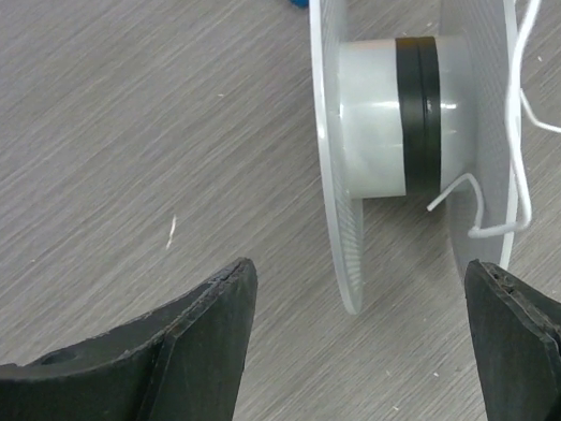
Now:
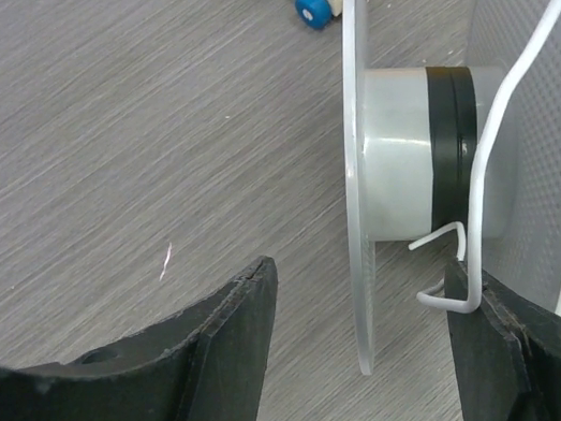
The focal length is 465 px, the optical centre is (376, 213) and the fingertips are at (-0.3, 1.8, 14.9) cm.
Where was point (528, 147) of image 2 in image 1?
[485, 110]
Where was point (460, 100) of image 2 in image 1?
[425, 67]
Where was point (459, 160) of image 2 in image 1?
[425, 121]
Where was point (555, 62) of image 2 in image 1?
[496, 26]
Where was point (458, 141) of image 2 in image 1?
[424, 104]
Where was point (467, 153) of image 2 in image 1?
[432, 115]
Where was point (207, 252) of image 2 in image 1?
[209, 222]
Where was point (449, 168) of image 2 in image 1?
[417, 129]
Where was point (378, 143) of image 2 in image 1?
[352, 110]
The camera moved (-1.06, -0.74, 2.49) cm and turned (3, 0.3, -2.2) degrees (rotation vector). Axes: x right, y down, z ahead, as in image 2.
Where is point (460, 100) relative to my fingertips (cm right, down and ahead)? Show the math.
Match in image 1: (425, 67)
Lens distortion: small
With the camera's turn undone = (425, 67) rotated by (-3, -0.3, 2.2) degrees = (427, 95)
Disparity in x = 427 - 460 = -33 px
Pixels from centre = 427 - 376 = 51 px
Depth = (focal length * move right - pixels from centre * move ahead) / disparity = (465 * (-1.06) - 51 * 2.49) / (-33) = (-492.9 - 126.99) / (-33) = -619.89 / (-33) = 18.8 cm
Right of the camera = (x - centre x) * depth / focal length = (460 - 376) * 18.8 / 465 = 3.4 cm
Down from the camera = (y - centre y) * depth / focal length = (100 - 213) * 18.8 / 465 = -4.6 cm
From the fingertips = (right, down, depth) - fingertips = (3.4, -4.6, 18.8) - (-0.3, 1.8, 14.9) = (3.7, -6.4, 3.9) cm
If I closed now, would that point be between the fingertips? no
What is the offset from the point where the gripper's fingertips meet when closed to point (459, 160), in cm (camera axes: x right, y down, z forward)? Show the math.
Match in image 1: (425, 121)
Lens distortion: small
With the camera's turn undone = (425, 121) rotated by (-3, -0.3, 2.2) degrees = (425, 148)
Disparity in x = 425 - 459 = -34 px
Pixels from centre = 425 - 376 = 49 px
Depth = (focal length * move right - pixels from centre * move ahead) / disparity = (465 * (-1.06) - 49 * 2.49) / (-34) = (-492.9 - 122.01) / (-34) = -614.91 / (-34) = 18.1 cm
Right of the camera = (x - centre x) * depth / focal length = (459 - 376) * 18.1 / 465 = 3.2 cm
Down from the camera = (y - centre y) * depth / focal length = (160 - 213) * 18.1 / 465 = -2.1 cm
From the fingertips = (right, down, depth) - fingertips = (3.2, -2.1, 18.1) - (-0.3, 1.8, 14.9) = (3.5, -3.9, 3.2) cm
If I closed now, would that point be between the fingertips? no
